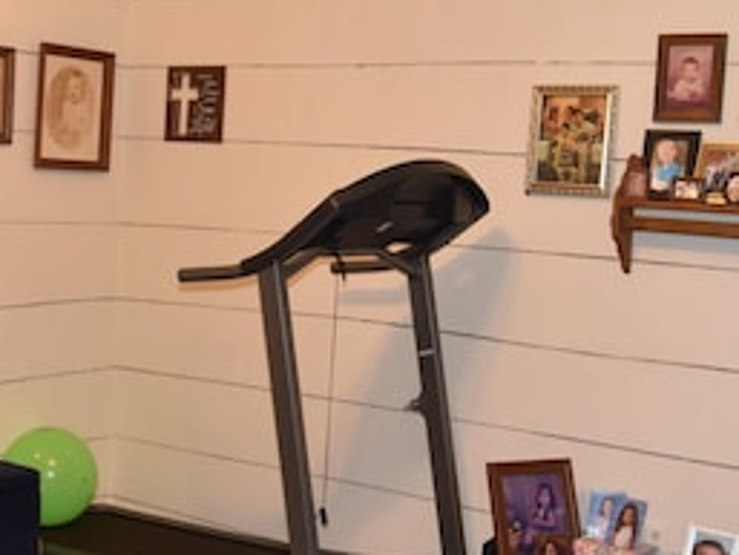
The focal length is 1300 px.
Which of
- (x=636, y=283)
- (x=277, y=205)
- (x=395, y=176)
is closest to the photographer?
(x=395, y=176)

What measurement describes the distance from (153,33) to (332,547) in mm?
2092

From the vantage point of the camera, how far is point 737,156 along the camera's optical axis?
3.85 metres

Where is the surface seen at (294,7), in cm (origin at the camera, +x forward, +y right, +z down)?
(471, -27, -97)

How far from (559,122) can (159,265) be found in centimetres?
174

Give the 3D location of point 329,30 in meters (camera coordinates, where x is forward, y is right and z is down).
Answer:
(4.63, -0.15, -0.87)

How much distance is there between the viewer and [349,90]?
4.59 metres

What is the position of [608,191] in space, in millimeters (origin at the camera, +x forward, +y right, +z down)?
(4082, 720, -262)

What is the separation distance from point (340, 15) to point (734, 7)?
1.35 m

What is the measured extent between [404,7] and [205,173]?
102 centimetres

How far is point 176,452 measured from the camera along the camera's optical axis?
5052 millimetres

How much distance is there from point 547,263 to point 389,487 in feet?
3.18

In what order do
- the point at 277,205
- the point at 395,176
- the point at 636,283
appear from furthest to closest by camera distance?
the point at 277,205, the point at 636,283, the point at 395,176

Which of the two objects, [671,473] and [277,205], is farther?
[277,205]

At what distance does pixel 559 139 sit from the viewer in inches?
164

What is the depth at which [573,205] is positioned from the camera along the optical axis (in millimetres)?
4146

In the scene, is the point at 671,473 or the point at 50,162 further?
the point at 50,162

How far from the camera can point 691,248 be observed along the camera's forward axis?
3.96 m

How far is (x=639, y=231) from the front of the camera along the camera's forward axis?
402 centimetres

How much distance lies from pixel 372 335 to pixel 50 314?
1278 mm

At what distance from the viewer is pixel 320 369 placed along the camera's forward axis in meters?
4.67

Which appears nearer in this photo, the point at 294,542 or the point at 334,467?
the point at 294,542

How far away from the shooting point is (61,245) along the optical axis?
492 cm
